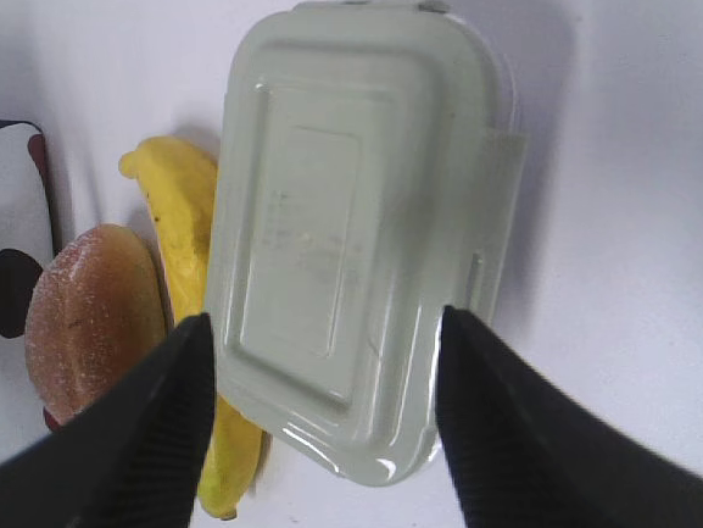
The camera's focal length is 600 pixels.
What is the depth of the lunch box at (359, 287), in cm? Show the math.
Real size ≈ 14.4 cm
Edges: (341, 475), (387, 1)
Apparent size = √((387 − 341)² + (475 − 1)²) = 476 px
Depth = focal length × real size ÷ apparent size = 600 × 14.4 ÷ 476 = 18.2 cm
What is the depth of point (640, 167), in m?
0.182
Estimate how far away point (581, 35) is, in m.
0.190
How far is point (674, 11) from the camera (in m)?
0.174
